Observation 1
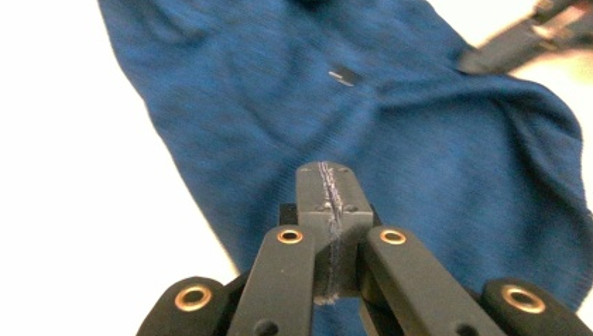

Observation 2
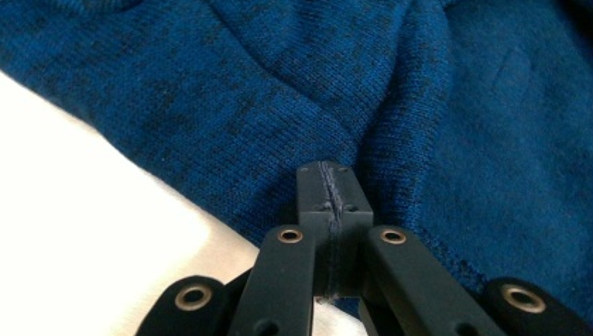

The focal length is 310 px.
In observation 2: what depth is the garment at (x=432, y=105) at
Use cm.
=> It's roughly 11.9 centimetres from the lens.
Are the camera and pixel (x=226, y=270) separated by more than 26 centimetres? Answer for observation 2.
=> Nope.
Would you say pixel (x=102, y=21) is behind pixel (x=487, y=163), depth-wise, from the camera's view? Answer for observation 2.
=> Nope.
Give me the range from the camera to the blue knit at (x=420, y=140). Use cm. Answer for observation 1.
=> Its depth is about 18.3 centimetres.
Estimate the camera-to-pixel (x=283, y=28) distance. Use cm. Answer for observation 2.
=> Pixel (x=283, y=28) sits about 13.7 centimetres away.
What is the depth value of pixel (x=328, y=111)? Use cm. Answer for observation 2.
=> Looks like 13.1 centimetres.
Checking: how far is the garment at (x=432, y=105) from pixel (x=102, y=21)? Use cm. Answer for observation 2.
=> approx 13.5 centimetres
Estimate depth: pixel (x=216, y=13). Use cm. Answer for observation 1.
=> Close to 19.6 centimetres.
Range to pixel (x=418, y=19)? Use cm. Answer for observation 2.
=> Close to 14.6 centimetres.
